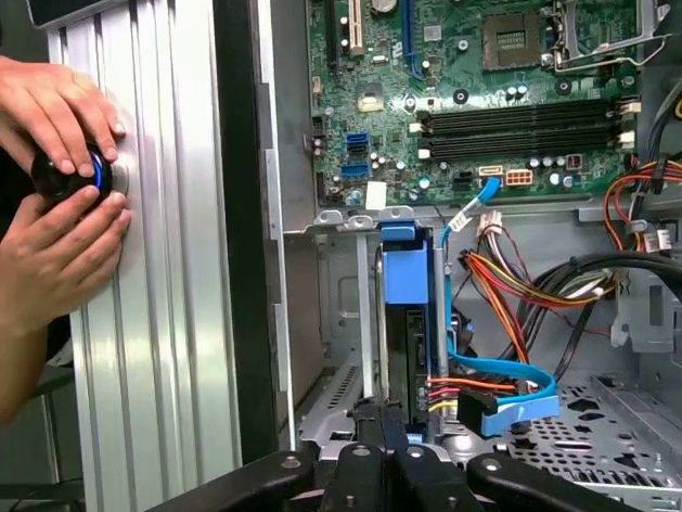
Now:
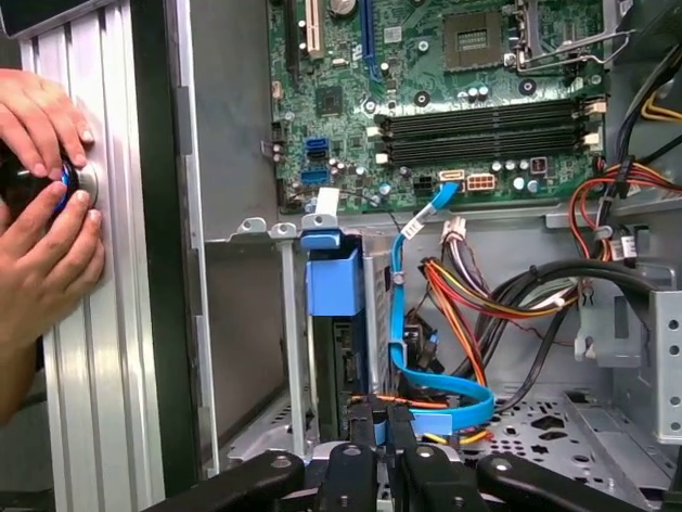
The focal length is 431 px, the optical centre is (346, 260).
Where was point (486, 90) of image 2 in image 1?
[524, 89]
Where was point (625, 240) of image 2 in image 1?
[660, 233]
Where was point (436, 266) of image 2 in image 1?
[479, 257]
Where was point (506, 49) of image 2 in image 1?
[544, 49]
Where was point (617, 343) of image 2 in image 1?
[651, 330]
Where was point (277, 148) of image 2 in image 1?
[318, 142]
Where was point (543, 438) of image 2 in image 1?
[583, 419]
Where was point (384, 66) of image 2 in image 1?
[425, 64]
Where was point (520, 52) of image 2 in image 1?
[558, 53]
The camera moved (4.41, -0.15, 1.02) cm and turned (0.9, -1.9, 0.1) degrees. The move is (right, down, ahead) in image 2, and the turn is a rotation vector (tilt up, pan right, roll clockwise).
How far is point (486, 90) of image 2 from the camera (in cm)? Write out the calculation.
Same point in image 1: (524, 89)
Lens distortion: small
Corrected for the turn = (524, 89) rotated by (-0.9, 1.9, -0.1) degrees = (540, 94)
Parallax in x = 540 − 486 = 54 px
Pixels from centre = 540 − 346 = 194 px
Depth = (focal length × move right − pixels from centre × move ahead) ÷ parallax = (431 × 4.41 − 194 × 1.02) ÷ 54 = (1900.71 − 197.88) ÷ 54 = 1702.83 ÷ 54 = 31.5 cm
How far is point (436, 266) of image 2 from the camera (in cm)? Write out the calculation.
Same point in image 1: (479, 257)
Lens distortion: small
Corrected for the turn = (479, 257) rotated by (-0.9, 1.9, -0.1) degrees = (495, 264)
Parallax in x = 495 − 436 = 59 px
Pixels from centre = 495 − 346 = 149 px
Depth = (focal length × move right − pixels from centre × move ahead) ÷ parallax = (431 × 4.41 − 149 × 1.02) ÷ 59 = (1900.71 − 151.98) ÷ 59 = 1748.73 ÷ 59 = 29.6 cm
